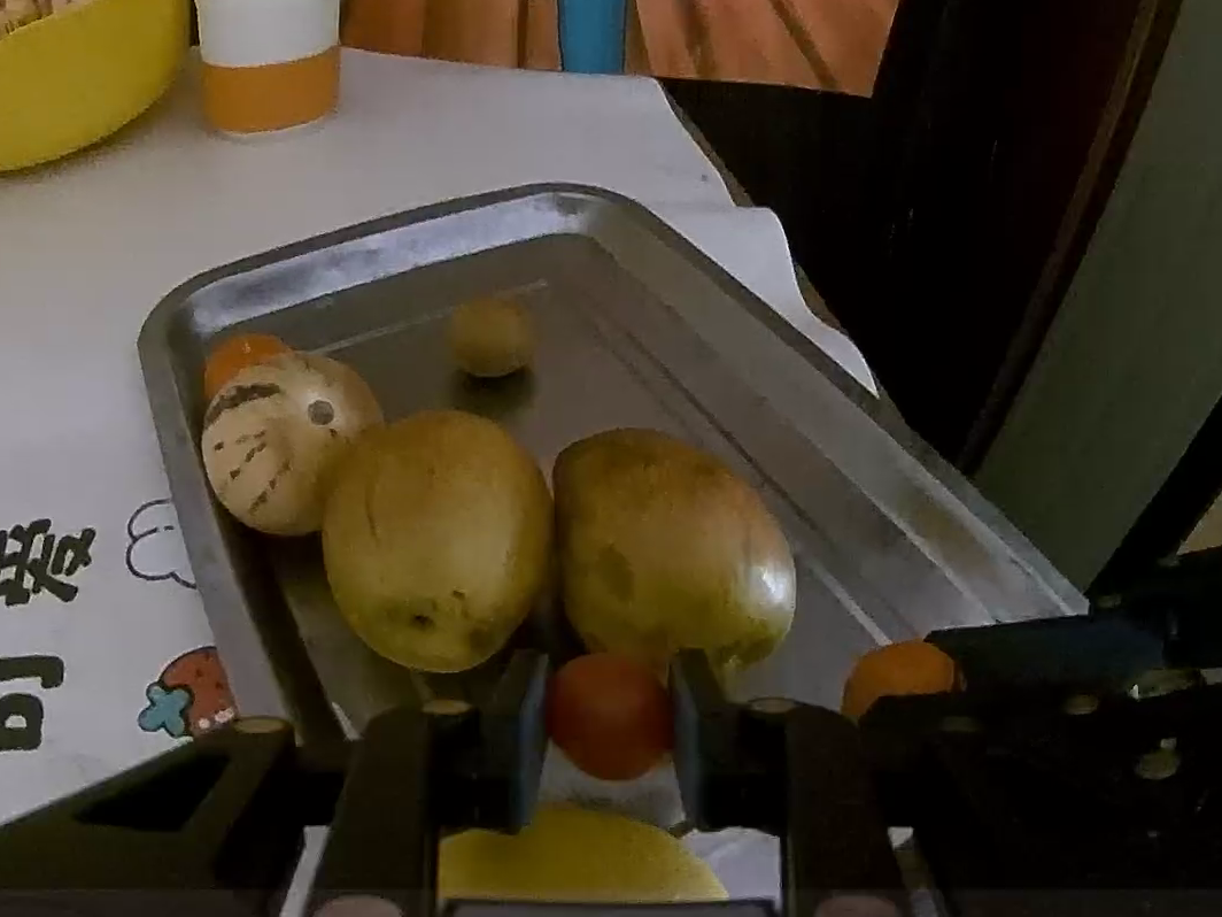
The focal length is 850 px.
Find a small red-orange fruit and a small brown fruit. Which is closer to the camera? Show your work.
Small red-orange fruit: at (610, 714), depth ~ 13.7 cm
Small brown fruit: at (489, 338), depth ~ 26.7 cm
Compare the depths: 13.7 < 26.7
Closer: small red-orange fruit
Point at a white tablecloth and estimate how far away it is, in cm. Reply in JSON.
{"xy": [28, 266], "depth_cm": 30.8}
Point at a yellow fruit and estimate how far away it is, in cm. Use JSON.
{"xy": [579, 863], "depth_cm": 12.4}
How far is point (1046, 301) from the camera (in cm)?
80.1
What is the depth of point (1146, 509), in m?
0.690
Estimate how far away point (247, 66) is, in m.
0.377
